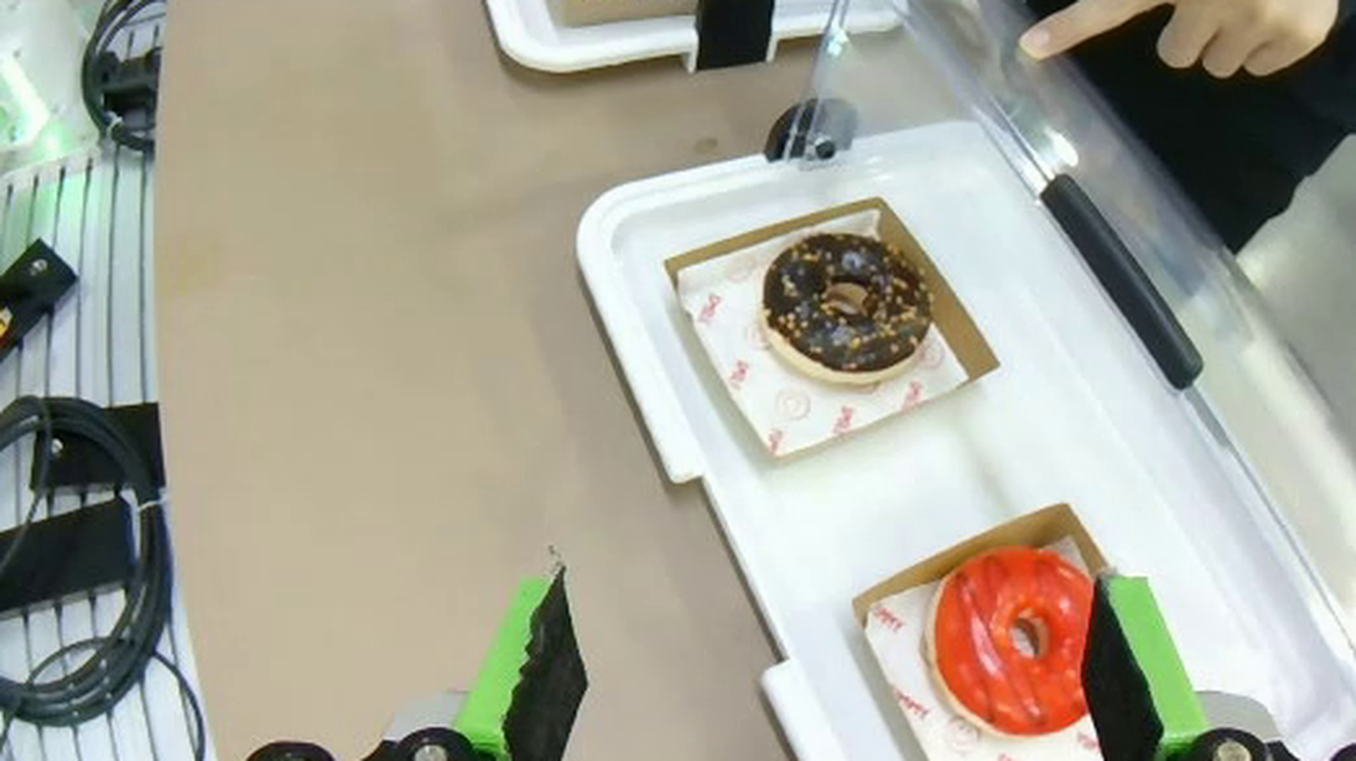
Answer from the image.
**How far away from the viewer does the chocolate donut at pixel column 848, row 305 sit? Answer in cm.**
~50.6 cm

**Is the chocolate donut at pixel column 848, row 305's width under 5.7 cm? Yes or no?**
no

**What's the distance to the red-glazed donut at pixel column 1009, row 614 from the camera position? Answer in cm.**
~41.8 cm

